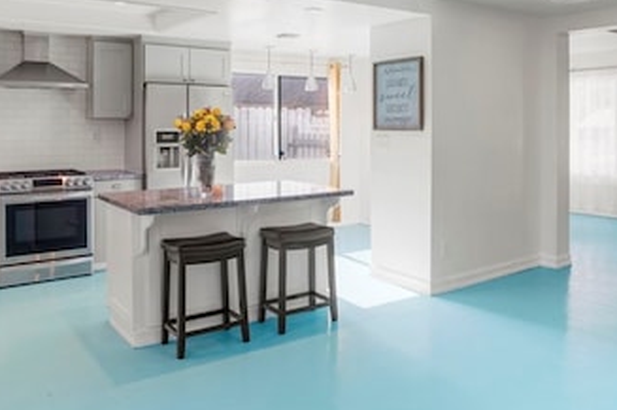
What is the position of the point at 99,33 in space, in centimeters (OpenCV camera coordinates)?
(-210, -176, 608)

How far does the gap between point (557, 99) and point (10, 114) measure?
5.52 metres

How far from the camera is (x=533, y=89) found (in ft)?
18.9

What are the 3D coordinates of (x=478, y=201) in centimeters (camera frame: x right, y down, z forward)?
(158, -4, 541)

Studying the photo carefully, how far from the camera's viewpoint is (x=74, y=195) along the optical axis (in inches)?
233

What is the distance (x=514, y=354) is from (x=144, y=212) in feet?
8.19

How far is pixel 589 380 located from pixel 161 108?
4.75 m

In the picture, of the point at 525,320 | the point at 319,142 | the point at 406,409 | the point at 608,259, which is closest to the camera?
the point at 406,409

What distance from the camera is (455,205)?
5210 mm

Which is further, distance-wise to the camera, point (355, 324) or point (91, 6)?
point (91, 6)

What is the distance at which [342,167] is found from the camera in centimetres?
871

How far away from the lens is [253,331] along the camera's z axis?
4423mm

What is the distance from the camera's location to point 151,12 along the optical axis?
6.03m

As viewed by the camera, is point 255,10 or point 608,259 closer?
point 255,10

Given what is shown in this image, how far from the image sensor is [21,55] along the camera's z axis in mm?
6094

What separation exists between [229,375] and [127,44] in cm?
413

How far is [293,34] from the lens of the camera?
6.10 m

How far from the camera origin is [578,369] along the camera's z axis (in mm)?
3517

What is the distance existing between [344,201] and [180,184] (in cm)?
286

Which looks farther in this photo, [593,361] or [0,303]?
[0,303]

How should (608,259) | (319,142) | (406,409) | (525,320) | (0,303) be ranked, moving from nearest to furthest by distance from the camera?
(406,409) → (525,320) → (0,303) → (608,259) → (319,142)

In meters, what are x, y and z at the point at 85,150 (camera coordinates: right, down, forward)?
(-2.36, -0.62, 6.64)

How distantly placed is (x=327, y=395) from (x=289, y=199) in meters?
1.49
